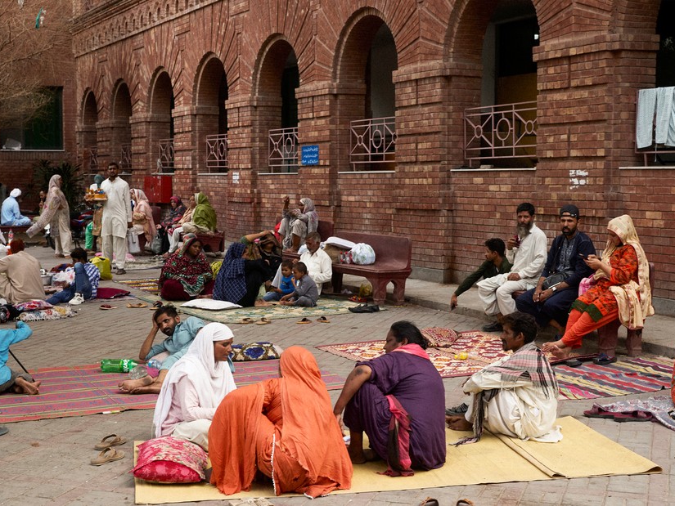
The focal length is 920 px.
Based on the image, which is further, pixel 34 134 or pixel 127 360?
pixel 34 134

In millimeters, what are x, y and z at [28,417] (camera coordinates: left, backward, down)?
(2283, -6795, 1214)

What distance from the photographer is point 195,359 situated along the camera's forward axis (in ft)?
19.2

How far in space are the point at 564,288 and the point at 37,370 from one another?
502cm

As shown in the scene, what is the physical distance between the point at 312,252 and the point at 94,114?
64.7 feet

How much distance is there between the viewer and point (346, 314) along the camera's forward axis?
11494mm

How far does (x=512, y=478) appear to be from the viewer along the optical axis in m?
5.36

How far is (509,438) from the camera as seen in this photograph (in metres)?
6.08

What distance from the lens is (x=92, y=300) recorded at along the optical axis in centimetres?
1299

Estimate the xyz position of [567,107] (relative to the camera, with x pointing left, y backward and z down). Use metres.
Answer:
(-2.74, -11.04, -1.73)

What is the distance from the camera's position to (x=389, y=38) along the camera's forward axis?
60.0 ft

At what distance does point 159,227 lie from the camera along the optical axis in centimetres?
1954

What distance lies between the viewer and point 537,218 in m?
11.6

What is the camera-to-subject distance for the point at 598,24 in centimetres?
1053

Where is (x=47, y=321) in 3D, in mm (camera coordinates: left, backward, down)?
(3590, -11414, 852)

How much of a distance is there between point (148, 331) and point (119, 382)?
259 cm

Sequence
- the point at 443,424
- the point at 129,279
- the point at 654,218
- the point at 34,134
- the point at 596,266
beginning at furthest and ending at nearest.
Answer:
the point at 34,134
the point at 129,279
the point at 654,218
the point at 596,266
the point at 443,424

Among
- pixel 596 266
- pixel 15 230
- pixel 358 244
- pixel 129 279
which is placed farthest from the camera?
pixel 15 230

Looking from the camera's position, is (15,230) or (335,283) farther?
(15,230)

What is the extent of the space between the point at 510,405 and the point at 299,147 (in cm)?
1147

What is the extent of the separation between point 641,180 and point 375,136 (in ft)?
26.0

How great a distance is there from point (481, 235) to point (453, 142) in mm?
1446
